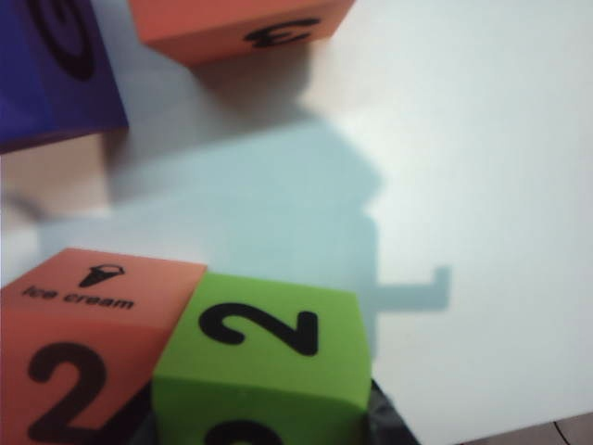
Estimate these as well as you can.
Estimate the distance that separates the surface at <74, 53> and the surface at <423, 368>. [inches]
6.5
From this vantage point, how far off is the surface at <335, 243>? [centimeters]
15.8
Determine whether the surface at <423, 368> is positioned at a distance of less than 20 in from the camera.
Yes
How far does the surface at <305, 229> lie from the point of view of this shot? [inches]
6.1
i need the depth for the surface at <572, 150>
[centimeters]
15.4
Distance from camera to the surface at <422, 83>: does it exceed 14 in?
No
